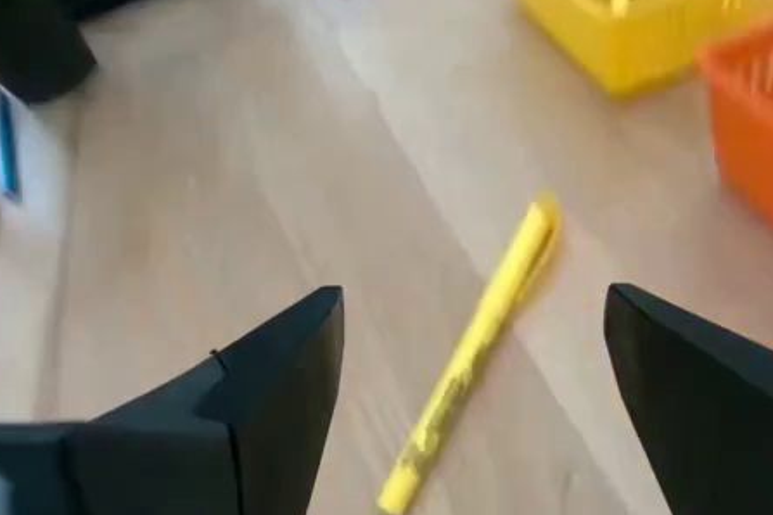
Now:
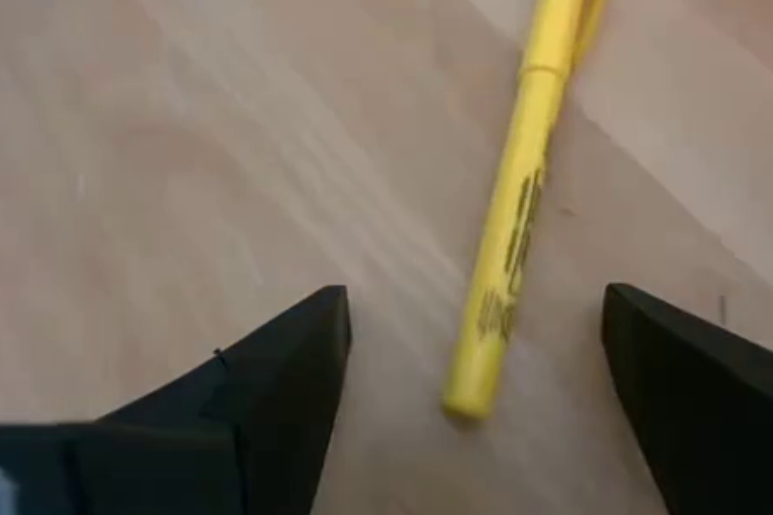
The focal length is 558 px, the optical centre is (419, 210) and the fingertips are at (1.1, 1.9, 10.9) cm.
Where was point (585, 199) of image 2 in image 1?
[500, 400]
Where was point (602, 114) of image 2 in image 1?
[529, 340]
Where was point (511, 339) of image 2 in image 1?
[427, 475]
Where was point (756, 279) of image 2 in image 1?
[596, 465]
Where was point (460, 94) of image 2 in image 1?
[445, 318]
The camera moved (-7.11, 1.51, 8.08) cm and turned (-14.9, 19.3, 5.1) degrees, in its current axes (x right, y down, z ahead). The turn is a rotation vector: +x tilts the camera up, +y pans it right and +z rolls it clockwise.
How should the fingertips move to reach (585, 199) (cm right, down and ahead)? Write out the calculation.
In image 1: (500, 400)
Lens distortion: small
Corrected for the turn = (500, 400) rotated by (14.9, -19.3, -5.1) degrees = (320, 248)
Parallax in x = 320 − 585 = -265 px
Pixels from centre = 320 − 419 = -99 px
Depth = (focal length × move right − pixels from centre × move ahead) / parallax = (558 × (-7.11) − (-99) × 8.08) / (-265) = (-3967.38 − (-799.92)) / (-265) = -3167.46 / (-265) = 12.0 cm
Right of the camera = (x − centre x) × depth / focal length = (585 − 419) × 12.0 / 558 = 3.6 cm
Down from the camera = (y − centre y) × depth / focal length = (199 − 210) × 12.0 / 558 = -0.2 cm
From the fingertips = (right, down, depth) − fingertips = (3.6, -0.2, 12.0) − (1.1, 1.9, 10.9) = (2.5, -2.1, 1.1) cm
If I closed now, would that point be between the fingertips? no
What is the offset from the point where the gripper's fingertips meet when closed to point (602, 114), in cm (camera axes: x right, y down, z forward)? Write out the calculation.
In image 1: (529, 340)
Lens distortion: small
Corrected for the turn = (529, 340) rotated by (14.9, -19.3, -5.1) degrees = (342, 189)
Parallax in x = 342 − 602 = -260 px
Pixels from centre = 342 − 419 = -77 px
Depth = (focal length × move right − pixels from centre × move ahead) / parallax = (558 × (-7.11) − (-77) × 8.08) / (-260) = (-3967.38 − (-622.16)) / (-260) = -3345.22 / (-260) = 12.9 cm
Right of the camera = (x − centre x) × depth / focal length = (602 − 419) × 12.9 / 558 = 4.2 cm
Down from the camera = (y − centre y) × depth / focal length = (114 − 210) × 12.9 / 558 = -2.2 cm
From the fingertips = (right, down, depth) − fingertips = (4.2, -2.2, 12.9) − (1.1, 1.9, 10.9) = (3.1, -4.1, 2.0) cm
If I closed now, would that point be between the fingertips? no
